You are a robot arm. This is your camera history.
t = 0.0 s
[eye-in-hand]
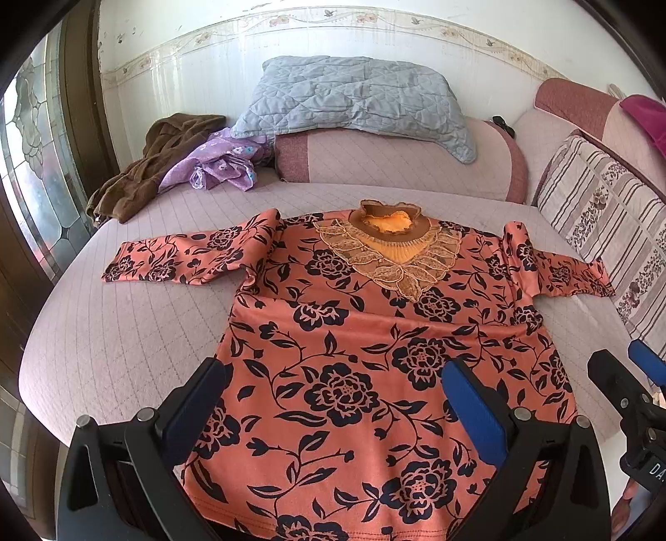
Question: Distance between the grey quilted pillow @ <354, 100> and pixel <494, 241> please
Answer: 17.3 inches.

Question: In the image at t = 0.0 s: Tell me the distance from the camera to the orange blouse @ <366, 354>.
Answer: 10.8 inches.

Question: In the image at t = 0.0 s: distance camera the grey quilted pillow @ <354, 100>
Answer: 19.0 inches.

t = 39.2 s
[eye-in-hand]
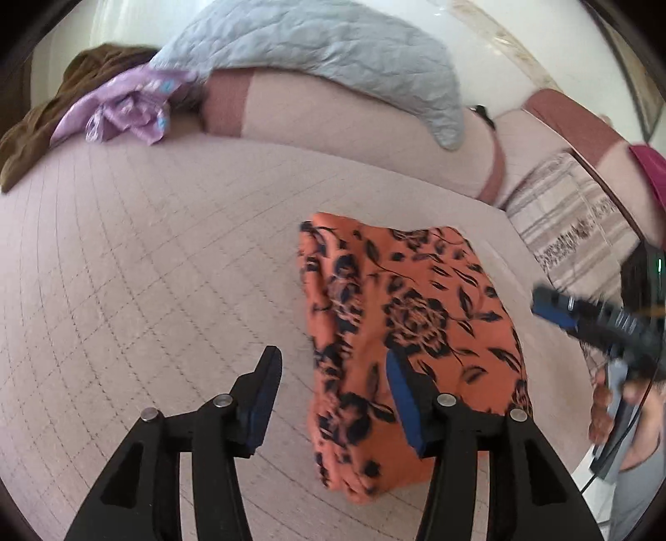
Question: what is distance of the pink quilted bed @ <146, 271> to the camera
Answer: 7.8 inches.

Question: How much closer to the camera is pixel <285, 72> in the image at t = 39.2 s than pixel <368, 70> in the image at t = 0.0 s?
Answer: 7.4 inches.

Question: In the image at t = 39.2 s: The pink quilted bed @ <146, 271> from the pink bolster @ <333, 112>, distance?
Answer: 16.1 inches.

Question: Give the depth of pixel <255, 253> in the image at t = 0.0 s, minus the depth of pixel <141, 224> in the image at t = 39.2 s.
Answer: 4.1 inches.

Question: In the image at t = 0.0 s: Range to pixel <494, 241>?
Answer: 16.8 inches.

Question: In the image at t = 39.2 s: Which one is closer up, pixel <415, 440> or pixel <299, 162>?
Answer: Pixel <415, 440>.

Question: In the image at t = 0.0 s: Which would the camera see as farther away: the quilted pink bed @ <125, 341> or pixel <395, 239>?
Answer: Pixel <395, 239>.

